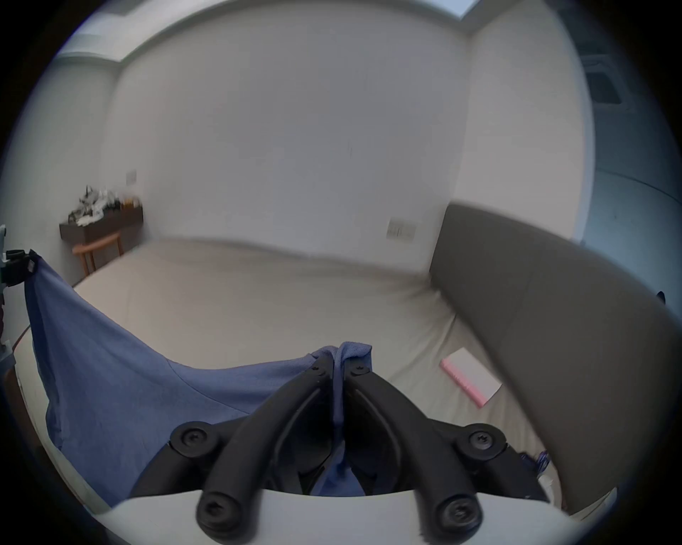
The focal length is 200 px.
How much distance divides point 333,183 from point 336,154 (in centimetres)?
17.1

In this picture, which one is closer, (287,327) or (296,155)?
(287,327)

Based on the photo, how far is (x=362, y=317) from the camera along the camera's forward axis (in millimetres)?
764

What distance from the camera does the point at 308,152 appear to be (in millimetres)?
994

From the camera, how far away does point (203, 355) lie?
452mm

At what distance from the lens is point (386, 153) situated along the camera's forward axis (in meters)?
0.997

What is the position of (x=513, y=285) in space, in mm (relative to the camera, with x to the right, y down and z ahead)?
(616, 45, 548)

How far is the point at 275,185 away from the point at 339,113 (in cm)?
55.6

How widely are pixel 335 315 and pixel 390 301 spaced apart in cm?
30.0

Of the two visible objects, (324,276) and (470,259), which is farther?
(324,276)

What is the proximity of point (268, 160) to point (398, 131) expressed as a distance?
0.769 metres

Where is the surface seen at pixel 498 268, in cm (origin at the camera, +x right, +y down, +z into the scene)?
(61.9, -1.6, 63.3)

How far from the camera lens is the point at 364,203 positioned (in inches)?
44.24

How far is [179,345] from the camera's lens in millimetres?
447

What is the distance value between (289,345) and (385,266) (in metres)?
0.881

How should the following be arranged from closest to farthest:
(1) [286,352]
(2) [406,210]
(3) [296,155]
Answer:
1. (1) [286,352]
2. (3) [296,155]
3. (2) [406,210]

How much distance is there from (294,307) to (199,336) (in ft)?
1.192

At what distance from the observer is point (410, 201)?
1.115 meters

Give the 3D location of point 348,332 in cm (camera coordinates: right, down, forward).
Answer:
(2.6, 20.7, 67.5)

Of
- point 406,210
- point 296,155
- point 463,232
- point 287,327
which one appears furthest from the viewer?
point 406,210

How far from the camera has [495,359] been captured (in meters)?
0.561

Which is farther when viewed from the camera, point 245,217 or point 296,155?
point 245,217

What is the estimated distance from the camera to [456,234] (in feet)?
3.178
